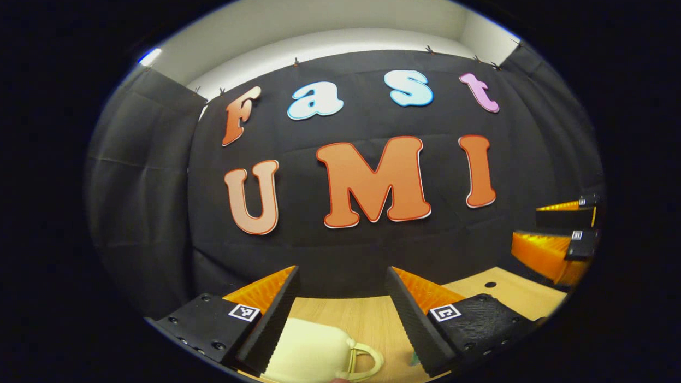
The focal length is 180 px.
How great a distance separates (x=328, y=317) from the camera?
0.51 meters

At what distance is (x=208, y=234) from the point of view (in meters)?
0.67

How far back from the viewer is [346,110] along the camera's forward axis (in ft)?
2.01

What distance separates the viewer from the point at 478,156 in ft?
1.72

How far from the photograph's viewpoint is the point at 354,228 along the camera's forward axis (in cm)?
59.0

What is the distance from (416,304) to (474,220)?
0.66m

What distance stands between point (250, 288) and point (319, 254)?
54.9 centimetres

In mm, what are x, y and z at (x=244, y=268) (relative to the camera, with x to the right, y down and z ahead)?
(-454, 408, 658)

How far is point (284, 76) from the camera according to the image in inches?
27.53

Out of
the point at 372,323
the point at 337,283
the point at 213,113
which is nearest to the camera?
the point at 372,323

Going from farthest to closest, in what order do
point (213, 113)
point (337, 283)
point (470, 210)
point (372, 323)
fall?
point (213, 113) > point (337, 283) > point (470, 210) > point (372, 323)

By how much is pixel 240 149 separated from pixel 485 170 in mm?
1058

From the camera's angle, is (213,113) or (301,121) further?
(213,113)

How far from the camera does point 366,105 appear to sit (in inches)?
23.66

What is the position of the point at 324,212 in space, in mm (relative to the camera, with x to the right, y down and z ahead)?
(-55, 84, 599)

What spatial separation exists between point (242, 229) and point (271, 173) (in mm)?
312

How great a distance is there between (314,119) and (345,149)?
0.670 feet

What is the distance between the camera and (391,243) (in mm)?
582

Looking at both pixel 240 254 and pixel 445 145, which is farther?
pixel 240 254

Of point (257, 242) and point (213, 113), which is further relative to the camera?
point (213, 113)

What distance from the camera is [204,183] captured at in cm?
69.1

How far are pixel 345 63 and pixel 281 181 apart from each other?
0.72 metres

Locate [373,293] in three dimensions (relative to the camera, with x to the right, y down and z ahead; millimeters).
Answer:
(138, 483, 608)
